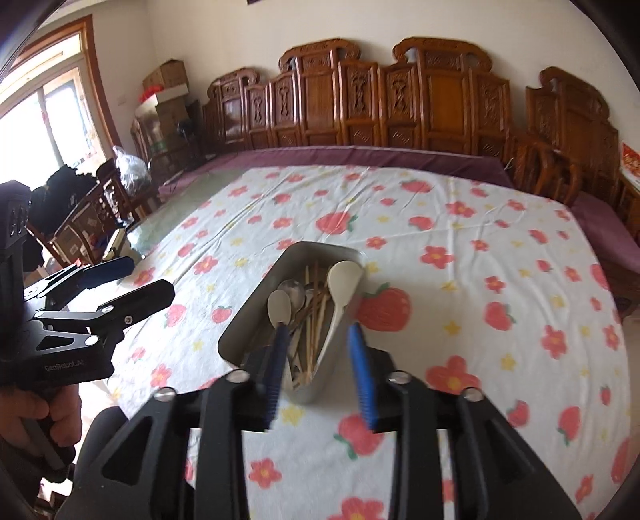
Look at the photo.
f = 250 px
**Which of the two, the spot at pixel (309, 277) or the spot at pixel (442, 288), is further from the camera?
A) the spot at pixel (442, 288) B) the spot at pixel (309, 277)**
B

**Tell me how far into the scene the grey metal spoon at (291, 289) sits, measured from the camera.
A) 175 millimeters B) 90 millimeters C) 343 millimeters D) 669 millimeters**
C

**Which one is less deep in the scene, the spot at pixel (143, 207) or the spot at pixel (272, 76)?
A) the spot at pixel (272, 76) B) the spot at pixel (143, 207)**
A

